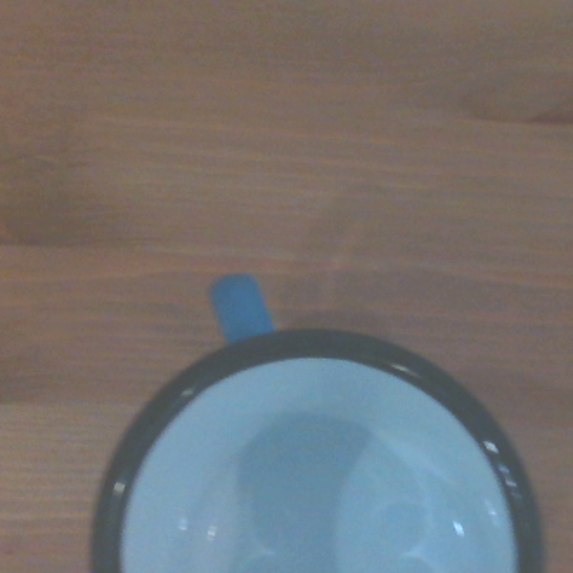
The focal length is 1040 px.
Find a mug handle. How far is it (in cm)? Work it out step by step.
Position in the image: (241, 312)
Opposite edges: (217, 315), (261, 299)
Apparent size = sqrt((261 - 217)^2 + (315 - 299)^2) = 47 px
Physical size ≈ 1.1 cm
Distance = focal length * physical size / apparent size = 1040 * 1.1 / 47 = 24.3 cm
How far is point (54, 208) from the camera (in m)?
0.306
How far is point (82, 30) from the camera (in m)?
0.319
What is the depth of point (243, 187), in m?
0.309
